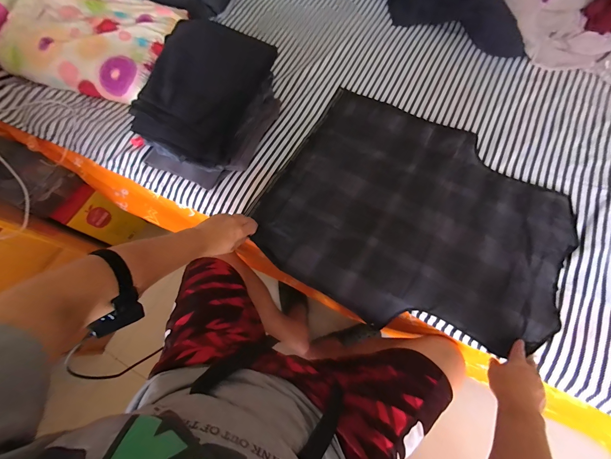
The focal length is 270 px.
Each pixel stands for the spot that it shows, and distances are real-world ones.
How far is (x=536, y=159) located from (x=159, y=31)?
115.3cm

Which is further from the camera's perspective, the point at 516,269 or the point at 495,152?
the point at 495,152

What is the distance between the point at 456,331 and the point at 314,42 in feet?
3.26

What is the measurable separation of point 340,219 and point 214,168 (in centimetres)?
33.4

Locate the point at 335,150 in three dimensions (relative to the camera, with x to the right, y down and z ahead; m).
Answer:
(0.081, -0.209, 0.714)

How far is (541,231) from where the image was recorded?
61.8 cm

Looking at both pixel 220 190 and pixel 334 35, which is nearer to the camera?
pixel 220 190

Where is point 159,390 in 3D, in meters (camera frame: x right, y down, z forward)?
(-0.226, 0.249, 0.416)

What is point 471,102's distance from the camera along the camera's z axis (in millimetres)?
786

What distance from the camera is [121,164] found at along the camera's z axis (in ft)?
2.43

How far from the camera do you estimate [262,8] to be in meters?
1.00

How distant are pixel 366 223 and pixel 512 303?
0.35 meters

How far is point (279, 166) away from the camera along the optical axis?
0.73 m

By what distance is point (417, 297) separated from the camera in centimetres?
58.8

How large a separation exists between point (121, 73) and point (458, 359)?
1116mm

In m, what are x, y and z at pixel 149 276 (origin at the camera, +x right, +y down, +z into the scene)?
(-0.240, 0.073, 0.413)

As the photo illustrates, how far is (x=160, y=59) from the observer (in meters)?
0.64

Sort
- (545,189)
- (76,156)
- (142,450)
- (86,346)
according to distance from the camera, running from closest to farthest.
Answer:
(142,450) < (545,189) < (76,156) < (86,346)

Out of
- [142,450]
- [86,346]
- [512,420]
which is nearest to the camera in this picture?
[142,450]

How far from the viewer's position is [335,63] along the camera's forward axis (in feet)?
2.94

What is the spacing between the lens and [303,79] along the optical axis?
0.87 metres

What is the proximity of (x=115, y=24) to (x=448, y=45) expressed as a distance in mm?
1036

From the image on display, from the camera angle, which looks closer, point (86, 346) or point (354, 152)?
point (354, 152)
